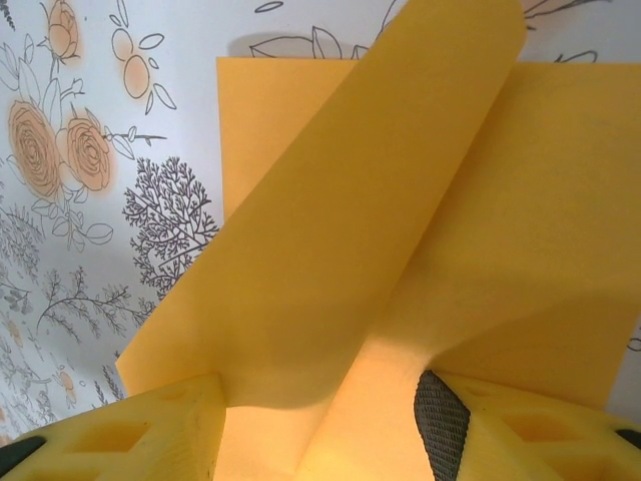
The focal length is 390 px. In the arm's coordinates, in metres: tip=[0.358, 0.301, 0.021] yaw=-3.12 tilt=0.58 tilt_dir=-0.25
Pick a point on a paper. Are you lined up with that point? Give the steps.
Paper: at (401, 200)
Going straight down, the gripper lands at: (328, 389)
Offset right in the image ≈ 0.016 m
Offset up in the image ≈ 0.047 m
Image right, in the arm's axes = (cos(yaw), sin(yaw)) = (cos(-3.12), sin(-3.12)) = (-1.000, -0.022)
Image up, in the arm's axes = (-sin(yaw), cos(yaw)) = (0.022, -1.000)
Move = offset right × image right + offset up × image up = 0.016 × (-1.000, -0.022) + 0.047 × (0.022, -1.000) = (-0.015, -0.047) m
Goal = tip + move = (0.358, 0.301) + (-0.015, -0.047) = (0.343, 0.254) m
Distance to move = √((-0.015)² + (-0.047)²) = 0.049 m
Lined up (within 0.02 m)? 0.049 ≥ 0.02, so no
